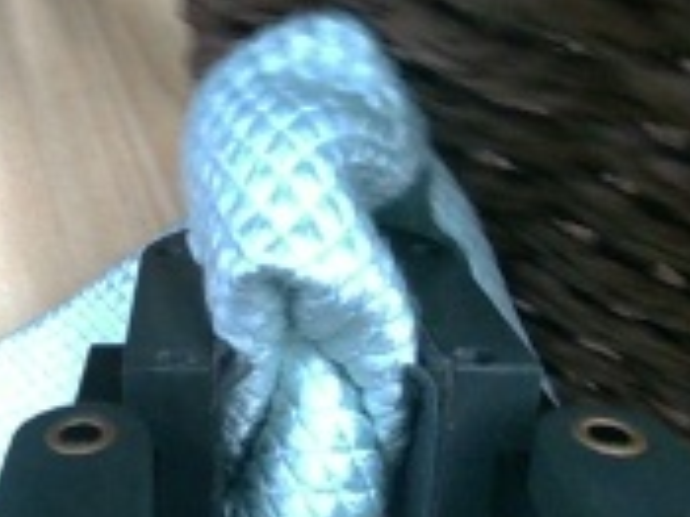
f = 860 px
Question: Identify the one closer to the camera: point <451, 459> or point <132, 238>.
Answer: point <451, 459>

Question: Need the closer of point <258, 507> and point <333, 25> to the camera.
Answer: point <258, 507>

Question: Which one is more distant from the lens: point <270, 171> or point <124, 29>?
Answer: point <124, 29>

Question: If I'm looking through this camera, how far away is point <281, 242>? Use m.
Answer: approx. 0.076 m

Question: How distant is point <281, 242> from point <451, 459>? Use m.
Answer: approx. 0.024 m

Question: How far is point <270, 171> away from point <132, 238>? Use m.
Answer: approx. 0.099 m

